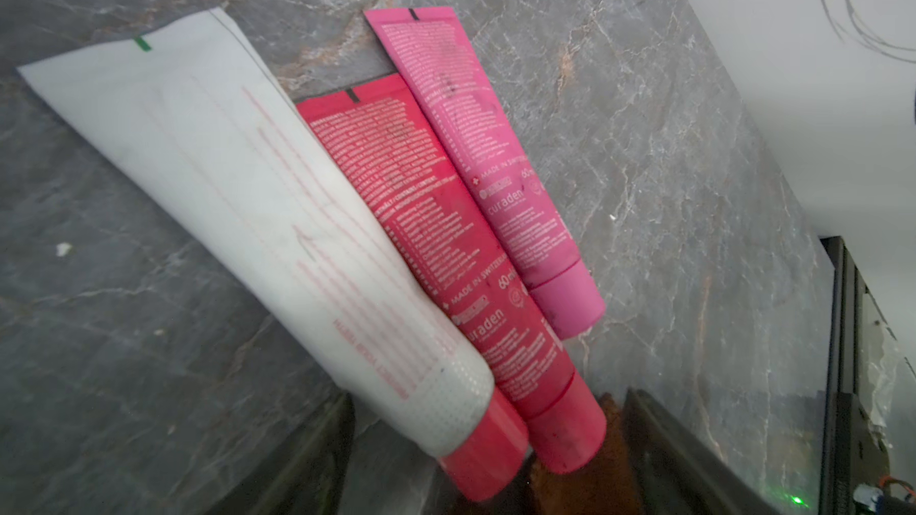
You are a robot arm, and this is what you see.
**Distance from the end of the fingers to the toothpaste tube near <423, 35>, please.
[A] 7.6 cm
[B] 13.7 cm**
[B]

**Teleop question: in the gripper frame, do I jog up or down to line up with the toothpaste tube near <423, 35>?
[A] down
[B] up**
[B]

